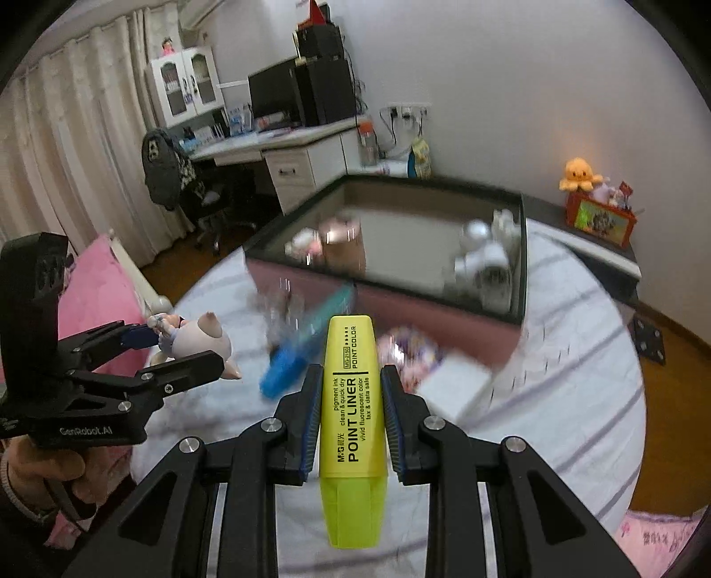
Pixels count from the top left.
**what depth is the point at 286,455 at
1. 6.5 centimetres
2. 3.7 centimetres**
1.

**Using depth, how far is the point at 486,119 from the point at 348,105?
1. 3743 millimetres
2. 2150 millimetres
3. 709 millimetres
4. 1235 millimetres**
3.

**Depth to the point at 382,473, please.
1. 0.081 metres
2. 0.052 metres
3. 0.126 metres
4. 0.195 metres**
1.

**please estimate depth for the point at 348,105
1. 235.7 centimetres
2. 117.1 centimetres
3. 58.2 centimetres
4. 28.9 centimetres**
2.

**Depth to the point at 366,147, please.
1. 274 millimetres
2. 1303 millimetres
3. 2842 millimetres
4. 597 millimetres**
2.

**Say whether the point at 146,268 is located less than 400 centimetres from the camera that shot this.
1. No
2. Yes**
2.

